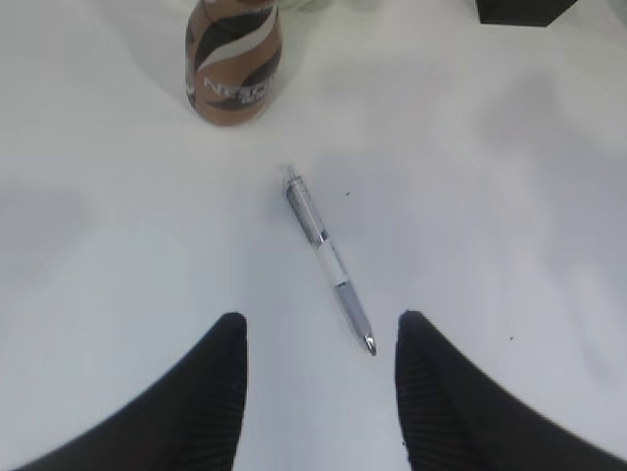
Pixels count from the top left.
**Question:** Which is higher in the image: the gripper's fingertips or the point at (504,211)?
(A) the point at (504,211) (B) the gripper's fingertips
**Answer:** (A)

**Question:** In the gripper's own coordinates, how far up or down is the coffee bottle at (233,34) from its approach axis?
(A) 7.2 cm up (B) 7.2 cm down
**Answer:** (A)

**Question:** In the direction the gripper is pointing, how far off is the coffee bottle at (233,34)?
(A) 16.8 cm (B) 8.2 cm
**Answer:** (A)

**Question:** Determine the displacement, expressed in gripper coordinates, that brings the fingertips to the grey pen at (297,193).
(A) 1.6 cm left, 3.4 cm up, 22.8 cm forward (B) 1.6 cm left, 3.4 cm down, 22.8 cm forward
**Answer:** (B)

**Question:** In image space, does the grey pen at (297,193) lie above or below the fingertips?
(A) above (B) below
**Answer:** (A)

